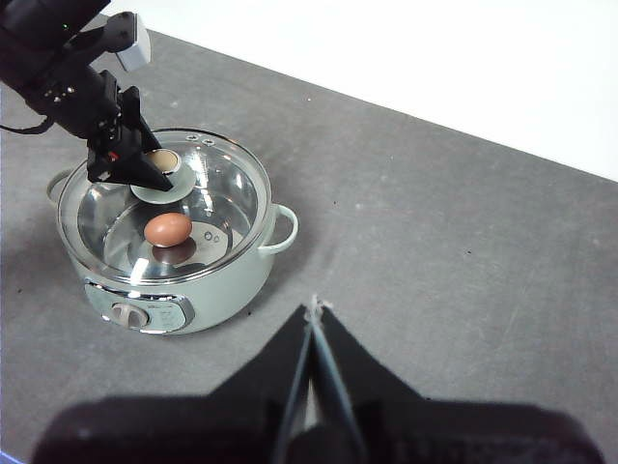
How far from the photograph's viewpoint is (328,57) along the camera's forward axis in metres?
0.854

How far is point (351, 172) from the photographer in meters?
0.750

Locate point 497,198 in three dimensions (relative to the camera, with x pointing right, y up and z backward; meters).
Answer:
(0.308, 0.054, -0.743)

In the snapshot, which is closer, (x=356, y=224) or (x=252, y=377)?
(x=252, y=377)

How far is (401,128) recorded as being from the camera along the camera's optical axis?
2.736 ft

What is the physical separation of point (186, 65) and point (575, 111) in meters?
0.733

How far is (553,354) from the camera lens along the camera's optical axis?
57.8cm

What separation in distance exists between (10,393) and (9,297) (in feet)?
0.426

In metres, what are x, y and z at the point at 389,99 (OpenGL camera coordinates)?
(0.144, 0.261, -0.864)

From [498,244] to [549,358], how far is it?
0.183m

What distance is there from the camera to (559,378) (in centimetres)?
55.9

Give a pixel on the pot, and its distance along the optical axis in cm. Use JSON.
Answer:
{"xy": [173, 261], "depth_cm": 58.0}

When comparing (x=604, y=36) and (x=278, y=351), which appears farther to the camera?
(x=604, y=36)

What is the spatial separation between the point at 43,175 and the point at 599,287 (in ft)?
2.834

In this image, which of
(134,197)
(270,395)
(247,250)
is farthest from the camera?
(134,197)

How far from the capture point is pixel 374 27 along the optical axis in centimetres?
78.2

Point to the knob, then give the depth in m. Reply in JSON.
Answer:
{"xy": [161, 159], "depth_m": 0.466}

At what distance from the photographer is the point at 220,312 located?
513 mm

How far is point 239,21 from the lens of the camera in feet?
2.876

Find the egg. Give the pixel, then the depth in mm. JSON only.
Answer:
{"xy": [167, 227], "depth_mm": 547}
